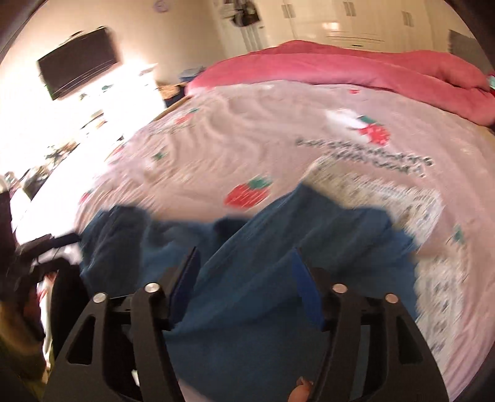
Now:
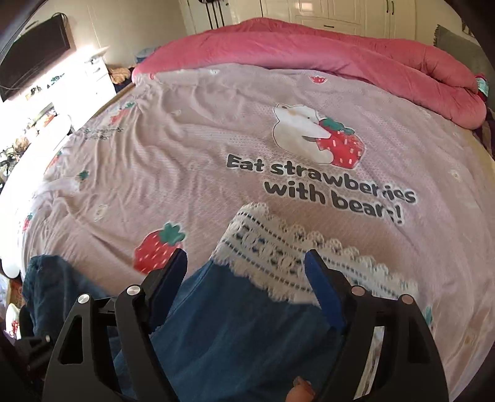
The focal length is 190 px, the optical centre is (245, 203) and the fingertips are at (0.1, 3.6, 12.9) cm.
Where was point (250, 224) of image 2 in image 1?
[321, 168]
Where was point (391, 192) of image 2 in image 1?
[414, 159]
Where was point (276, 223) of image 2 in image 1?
[339, 169]
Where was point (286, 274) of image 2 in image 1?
[349, 197]
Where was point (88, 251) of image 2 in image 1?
[170, 204]
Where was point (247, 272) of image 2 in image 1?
[325, 193]
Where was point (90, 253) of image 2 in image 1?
[172, 205]
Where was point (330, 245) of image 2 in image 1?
[375, 182]
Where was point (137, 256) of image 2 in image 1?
[227, 199]
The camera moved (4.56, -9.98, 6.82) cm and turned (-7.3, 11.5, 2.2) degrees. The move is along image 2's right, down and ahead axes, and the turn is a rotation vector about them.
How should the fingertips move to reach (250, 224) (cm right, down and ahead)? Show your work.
Same point in image 1: (321, 168)
Lens distortion: small
Without the rotation = (321, 168) rotated by (7.3, -11.5, -2.2) degrees = (279, 143)
Parallax in y = 143 - 224 = -81 px
Pixels from centre = 143 - 203 = -60 px
Depth = (focal length * move down - pixels from centre * move ahead) / parallax = (190 * (-9.98) - (-60) * 6.82) / (-81) = (-1896.2 - (-409.2)) / (-81) = -1487 / (-81) = 18.4 cm
Right of the camera = (x - centre x) * depth / focal length = (250 - 245) * 18.4 / 190 = 0.5 cm
Down from the camera = (y - centre y) * depth / focal length = (224 - 203) * 18.4 / 190 = 2.0 cm
Offset = (right, down, depth) - fingertips = (0.5, 2.0, 18.4) - (0.1, 3.6, 12.9) = (0.4, -1.6, 5.5) cm
Between the fingers? no
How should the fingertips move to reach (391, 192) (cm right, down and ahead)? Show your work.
Same point in image 1: (414, 159)
Lens distortion: too large to triangulate
Estimated depth ~ 18.7 cm
Right of the camera ~ 18.3 cm
Down from the camera ~ -1.4 cm
Offset = (right, down, depth) - fingertips = (18.3, -1.4, 18.7) - (0.1, 3.6, 12.9) = (18.2, -5.0, 5.8) cm
Between the fingers? no
